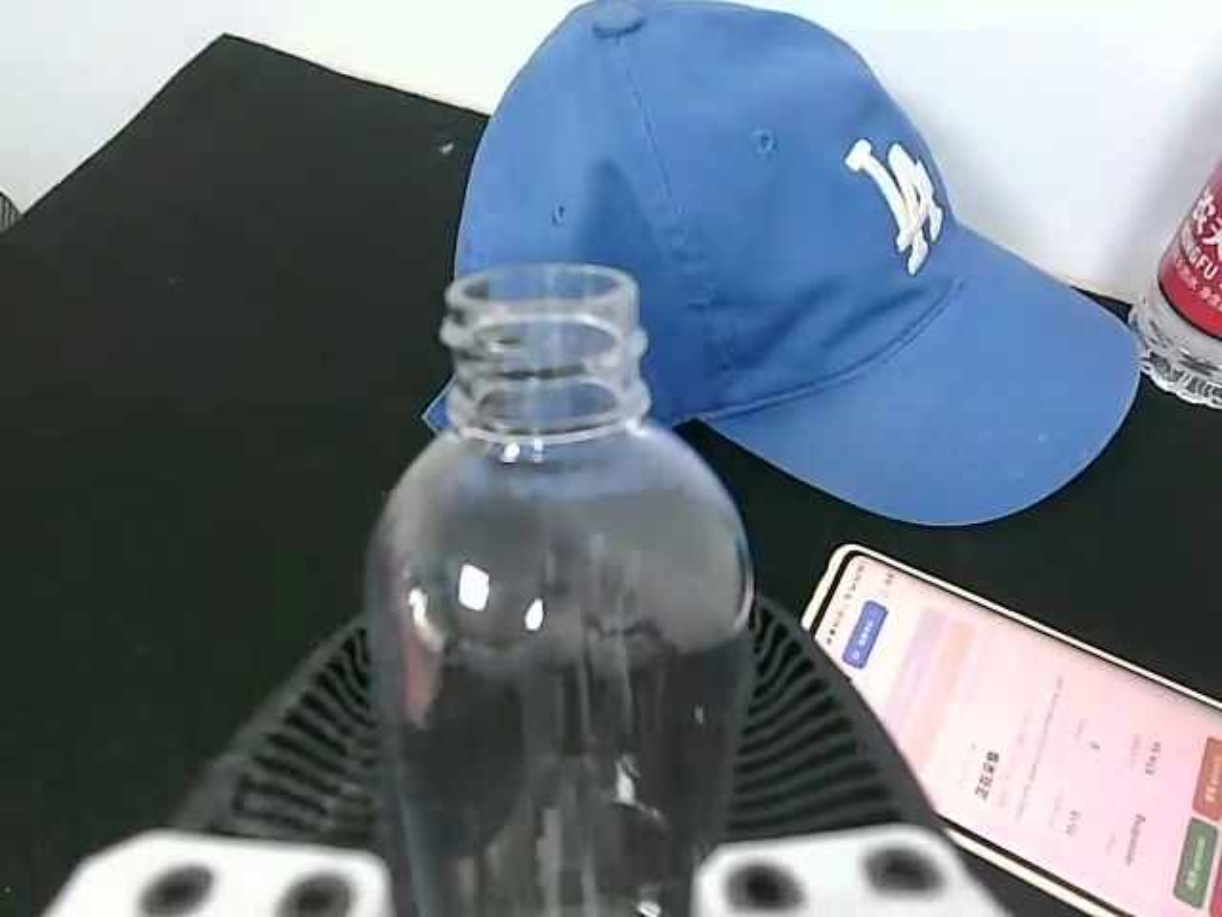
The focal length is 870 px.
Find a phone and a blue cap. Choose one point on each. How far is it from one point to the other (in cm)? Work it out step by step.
Phone: at (1051, 734), depth: about 25.6 cm
Blue cap: at (783, 268), depth: about 27.2 cm
Gap in the image plane: about 15.9 cm
Depth gap = 27.2 - 25.6 = 1.6 cm
Straight-line distance = sqrt(gap in the image plane^2 + depth gap^2) = sqrt(15.9^2 + 1.6^2) = 16.0 cm
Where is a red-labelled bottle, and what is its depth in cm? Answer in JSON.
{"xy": [1194, 287], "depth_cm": 28.2}
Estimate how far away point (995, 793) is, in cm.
25.0
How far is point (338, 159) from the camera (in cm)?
40.9
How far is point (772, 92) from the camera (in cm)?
25.4
